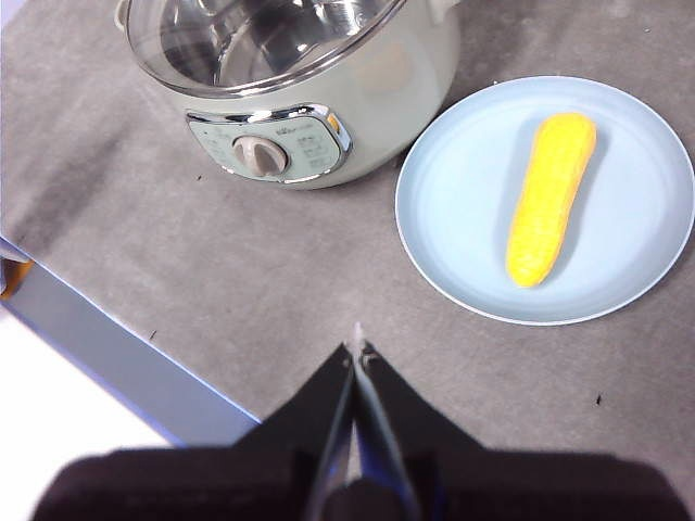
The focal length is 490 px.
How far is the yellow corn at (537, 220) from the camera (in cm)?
35.4
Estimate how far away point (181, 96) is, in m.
0.339
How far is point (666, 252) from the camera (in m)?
0.318
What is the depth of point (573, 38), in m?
0.423
